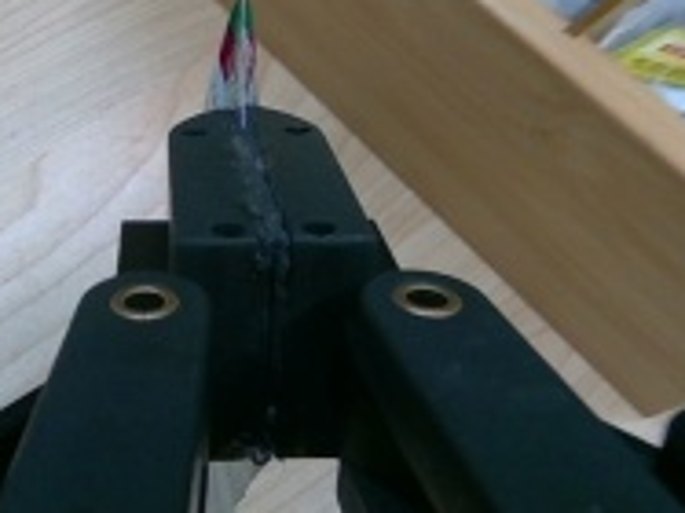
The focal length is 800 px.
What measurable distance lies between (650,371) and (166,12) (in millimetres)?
176

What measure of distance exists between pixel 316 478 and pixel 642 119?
0.112 m

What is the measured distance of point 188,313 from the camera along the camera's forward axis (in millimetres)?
76

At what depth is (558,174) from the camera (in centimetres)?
20.2

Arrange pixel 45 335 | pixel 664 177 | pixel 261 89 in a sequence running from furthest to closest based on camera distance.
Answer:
1. pixel 261 89
2. pixel 45 335
3. pixel 664 177

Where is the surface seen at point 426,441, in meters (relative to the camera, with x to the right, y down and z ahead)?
(0.006, 0.015, 0.068)

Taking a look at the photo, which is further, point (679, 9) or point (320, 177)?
point (679, 9)

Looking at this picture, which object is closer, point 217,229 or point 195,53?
point 217,229

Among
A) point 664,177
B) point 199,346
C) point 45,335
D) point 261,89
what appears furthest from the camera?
point 261,89

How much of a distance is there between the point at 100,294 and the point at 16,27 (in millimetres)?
198

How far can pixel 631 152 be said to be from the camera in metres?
0.183

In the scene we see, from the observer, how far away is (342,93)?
0.243 meters

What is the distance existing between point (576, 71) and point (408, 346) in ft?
0.412

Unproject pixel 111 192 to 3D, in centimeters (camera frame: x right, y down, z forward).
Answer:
(-6.7, -1.8, 22.4)

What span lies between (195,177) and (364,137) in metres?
0.152

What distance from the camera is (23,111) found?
227mm

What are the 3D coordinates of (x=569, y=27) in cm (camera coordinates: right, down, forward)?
(4.9, -5.1, 18.7)

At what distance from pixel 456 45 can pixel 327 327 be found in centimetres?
12.6

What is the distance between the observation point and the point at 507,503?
5.8 cm

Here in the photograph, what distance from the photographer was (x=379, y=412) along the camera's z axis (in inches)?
3.31

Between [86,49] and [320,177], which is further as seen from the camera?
[86,49]

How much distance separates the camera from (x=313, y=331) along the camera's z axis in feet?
0.299

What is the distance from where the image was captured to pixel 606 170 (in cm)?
19.0
